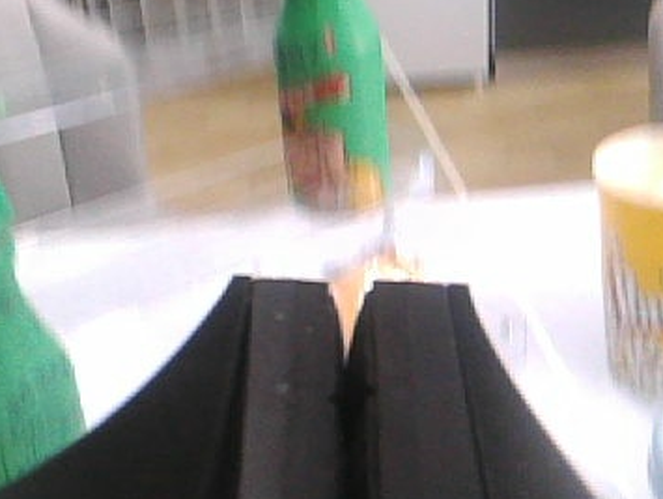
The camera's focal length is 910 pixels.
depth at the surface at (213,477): 7.8 cm
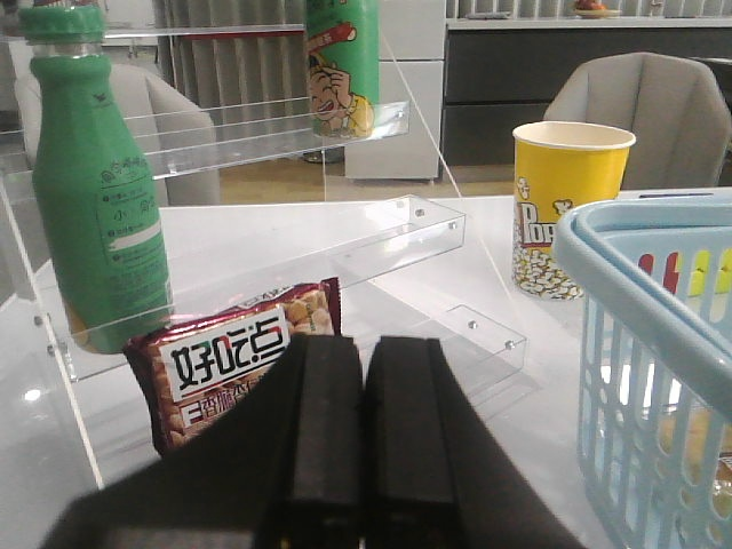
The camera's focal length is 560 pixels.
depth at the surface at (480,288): 65.8 cm
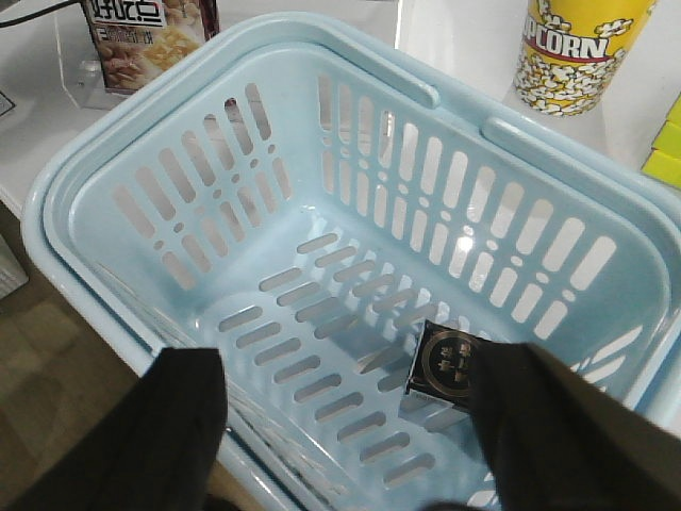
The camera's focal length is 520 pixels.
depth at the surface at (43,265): 26.2 cm
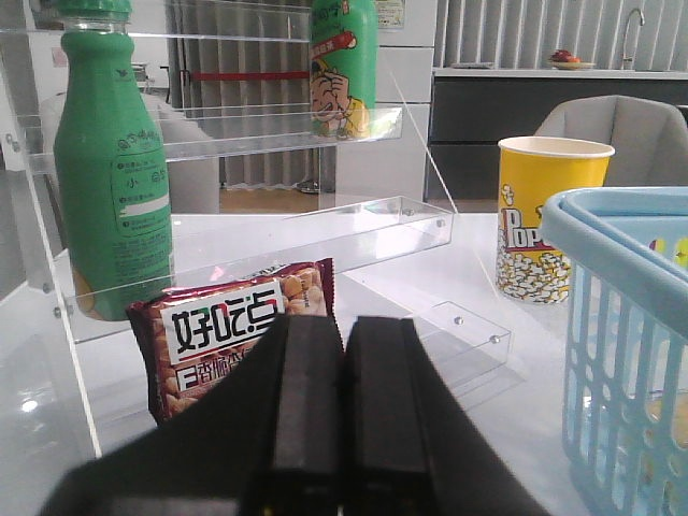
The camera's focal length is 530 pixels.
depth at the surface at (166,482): 6.0 cm
